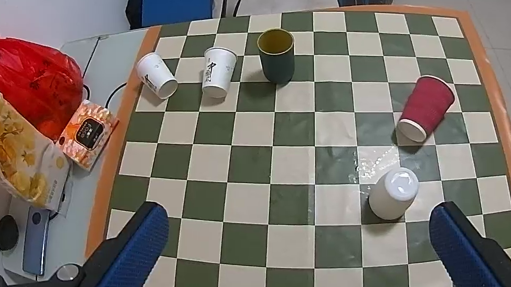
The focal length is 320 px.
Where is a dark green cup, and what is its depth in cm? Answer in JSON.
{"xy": [275, 43], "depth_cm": 63.4}
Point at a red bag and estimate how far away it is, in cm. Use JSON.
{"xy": [33, 77], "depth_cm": 53.4}
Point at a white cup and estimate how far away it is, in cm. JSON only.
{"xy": [153, 72], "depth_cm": 63.2}
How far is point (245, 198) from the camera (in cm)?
54.9
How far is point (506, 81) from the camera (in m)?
1.539
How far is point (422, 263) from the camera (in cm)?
47.3
